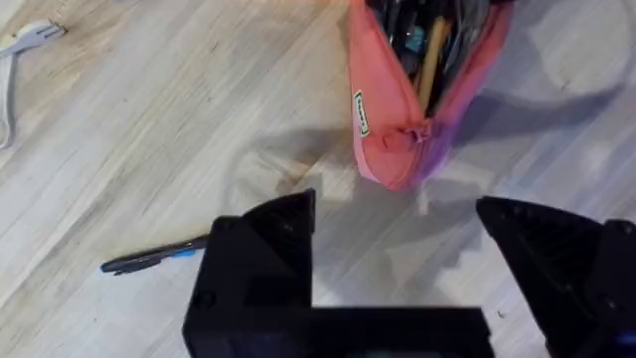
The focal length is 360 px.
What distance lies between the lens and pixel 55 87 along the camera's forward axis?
1.171 feet

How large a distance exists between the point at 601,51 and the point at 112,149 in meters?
0.465

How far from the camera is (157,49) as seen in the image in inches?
13.79

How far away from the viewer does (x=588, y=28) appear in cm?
32.6

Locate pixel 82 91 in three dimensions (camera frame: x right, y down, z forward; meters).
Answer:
(-0.228, -0.089, 0.355)

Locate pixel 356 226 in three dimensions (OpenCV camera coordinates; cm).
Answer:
(3.9, 4.1, 34.1)

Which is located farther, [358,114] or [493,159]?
[493,159]

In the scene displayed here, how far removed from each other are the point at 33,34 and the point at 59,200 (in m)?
0.158

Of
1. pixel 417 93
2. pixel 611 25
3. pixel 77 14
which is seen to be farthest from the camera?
pixel 77 14

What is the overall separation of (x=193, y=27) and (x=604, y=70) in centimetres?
38.2

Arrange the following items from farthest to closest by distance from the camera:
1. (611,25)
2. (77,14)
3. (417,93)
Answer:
(77,14) > (611,25) > (417,93)

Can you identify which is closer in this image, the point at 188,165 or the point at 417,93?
the point at 417,93

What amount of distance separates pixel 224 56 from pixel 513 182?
295 mm

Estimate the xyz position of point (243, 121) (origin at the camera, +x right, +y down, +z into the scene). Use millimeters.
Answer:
(-68, -58, 346)

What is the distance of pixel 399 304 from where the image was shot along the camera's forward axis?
340 millimetres

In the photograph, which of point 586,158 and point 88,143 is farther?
point 88,143

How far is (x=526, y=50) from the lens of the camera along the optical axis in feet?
1.082

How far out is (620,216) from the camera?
328 millimetres

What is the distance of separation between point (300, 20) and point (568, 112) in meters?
0.260

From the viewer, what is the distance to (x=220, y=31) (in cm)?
34.6

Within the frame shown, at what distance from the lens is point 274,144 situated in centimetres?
34.5

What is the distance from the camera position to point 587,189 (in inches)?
12.94

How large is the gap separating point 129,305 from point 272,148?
209 mm
